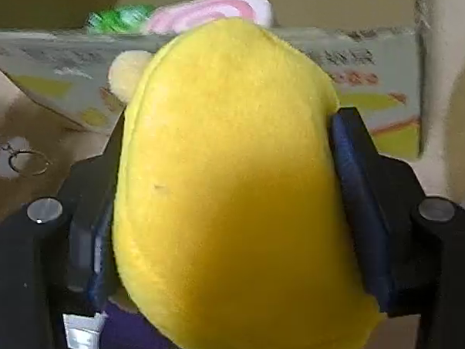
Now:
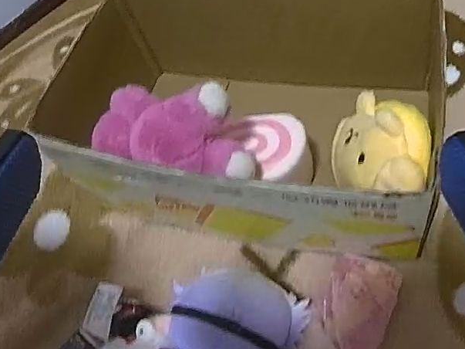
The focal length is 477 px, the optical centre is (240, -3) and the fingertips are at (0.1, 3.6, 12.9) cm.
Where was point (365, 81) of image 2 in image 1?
out of view
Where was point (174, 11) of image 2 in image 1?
out of view
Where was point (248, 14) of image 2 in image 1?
out of view
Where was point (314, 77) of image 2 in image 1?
out of view
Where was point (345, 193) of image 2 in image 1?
[304, 36]
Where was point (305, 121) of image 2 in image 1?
[273, 0]
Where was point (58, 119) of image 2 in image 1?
out of view
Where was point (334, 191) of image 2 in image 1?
[291, 33]
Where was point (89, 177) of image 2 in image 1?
[35, 79]
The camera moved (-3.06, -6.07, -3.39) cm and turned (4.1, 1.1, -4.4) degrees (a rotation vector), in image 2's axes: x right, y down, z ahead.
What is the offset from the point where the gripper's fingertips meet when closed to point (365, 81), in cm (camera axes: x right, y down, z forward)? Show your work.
Match in image 1: out of view, so can't triangulate
Depth ≈ 35.8 cm
Right of the camera ≈ 9.7 cm
Down from the camera ≈ 6.5 cm
From the fingertips = (right, down, depth) - fingertips = (9.7, 6.5, 35.8) - (0.1, 3.6, 12.9) = (9.6, 2.9, 22.9) cm
Between the fingers? no
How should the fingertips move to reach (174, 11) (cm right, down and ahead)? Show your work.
Match in image 1: out of view, so can't triangulate
Depth ≈ 36.5 cm
Right of the camera = (x - centre x) · depth / focal length = (174 - 240) · 36.5 / 477 = -5.1 cm
Down from the camera = (y - centre y) · depth / focal length = (11 - (-3)) · 36.5 / 477 = 1.1 cm
From the fingertips = (right, down, depth) - fingertips = (-5.1, 1.1, 36.5) - (0.1, 3.6, 12.9) = (-5.2, -2.5, 23.6) cm
Between the fingers? no
